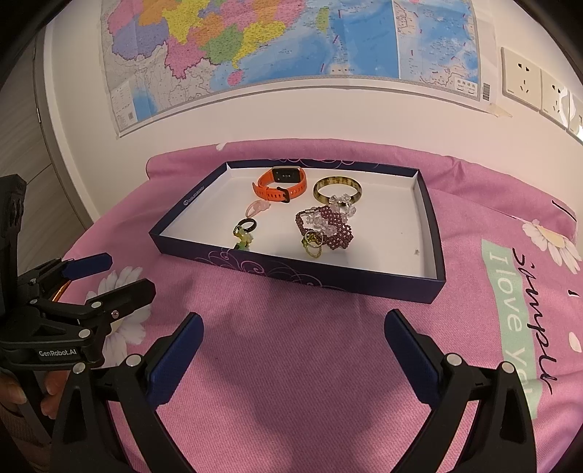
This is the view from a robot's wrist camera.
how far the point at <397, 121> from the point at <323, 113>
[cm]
12.0 cm

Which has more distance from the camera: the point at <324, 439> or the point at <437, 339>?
the point at <437, 339>

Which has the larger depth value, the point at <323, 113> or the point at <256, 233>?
the point at <323, 113>

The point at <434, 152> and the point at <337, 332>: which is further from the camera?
the point at <434, 152>

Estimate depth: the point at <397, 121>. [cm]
27.5 cm

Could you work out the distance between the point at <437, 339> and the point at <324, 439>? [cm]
10.6 cm

